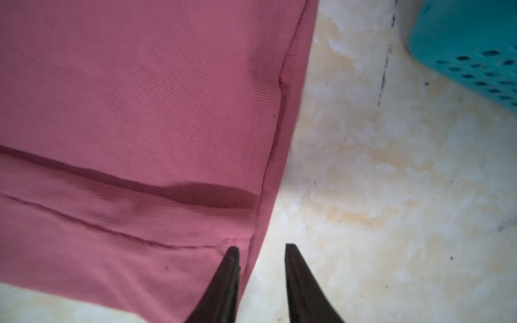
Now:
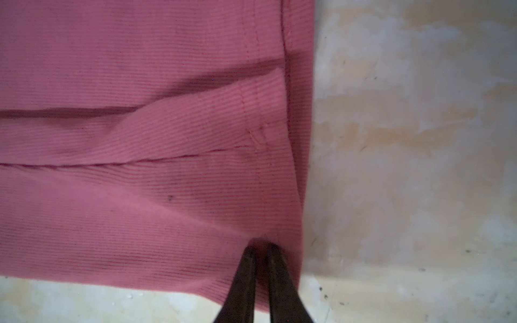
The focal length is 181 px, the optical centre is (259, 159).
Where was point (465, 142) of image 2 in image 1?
[391, 226]
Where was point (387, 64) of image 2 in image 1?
[358, 178]
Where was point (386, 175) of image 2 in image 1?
[349, 239]
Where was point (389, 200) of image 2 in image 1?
[349, 253]
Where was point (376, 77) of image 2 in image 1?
[351, 184]
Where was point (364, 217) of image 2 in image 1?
[334, 262]
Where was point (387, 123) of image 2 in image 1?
[353, 209]
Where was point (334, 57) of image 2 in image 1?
[331, 168]
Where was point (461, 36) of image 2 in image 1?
[395, 171]
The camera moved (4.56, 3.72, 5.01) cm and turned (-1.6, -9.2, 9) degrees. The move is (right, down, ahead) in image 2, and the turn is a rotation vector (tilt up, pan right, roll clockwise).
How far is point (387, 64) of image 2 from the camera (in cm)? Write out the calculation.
Same point in image 1: (358, 178)
Lens distortion: small, but non-square pixels can throw off triangulation
Depth by eye: about 8.5 cm
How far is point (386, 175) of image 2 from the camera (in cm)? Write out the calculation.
Same point in image 1: (349, 239)
Lens distortion: small, but non-square pixels can throw off triangulation
Depth by eye: about 9.2 cm
